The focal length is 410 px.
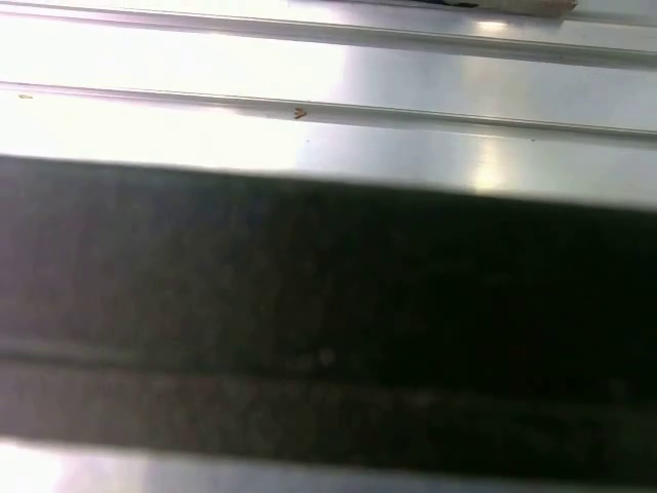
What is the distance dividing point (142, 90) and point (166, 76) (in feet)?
0.046

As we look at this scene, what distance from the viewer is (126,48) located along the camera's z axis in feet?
0.651

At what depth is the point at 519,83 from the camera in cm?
20.0

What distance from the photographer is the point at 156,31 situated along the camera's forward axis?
199mm

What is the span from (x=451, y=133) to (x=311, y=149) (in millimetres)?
69

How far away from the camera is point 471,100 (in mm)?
199

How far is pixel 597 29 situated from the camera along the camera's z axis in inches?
8.00

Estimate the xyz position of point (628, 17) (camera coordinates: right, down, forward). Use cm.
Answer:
(15.3, -11.8, 20.4)

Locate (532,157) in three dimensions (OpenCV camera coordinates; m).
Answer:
(0.101, -0.046, 0.198)

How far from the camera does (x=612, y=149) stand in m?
0.199

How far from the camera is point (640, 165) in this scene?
0.197 meters

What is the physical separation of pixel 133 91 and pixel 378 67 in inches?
4.74

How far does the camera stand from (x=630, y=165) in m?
0.197

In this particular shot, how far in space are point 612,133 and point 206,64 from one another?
202 mm

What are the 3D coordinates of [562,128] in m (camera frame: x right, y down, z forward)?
(0.117, -0.060, 0.200)

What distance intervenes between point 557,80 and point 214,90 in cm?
17.1

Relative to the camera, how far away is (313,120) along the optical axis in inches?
7.85

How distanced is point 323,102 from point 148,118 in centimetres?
8.7
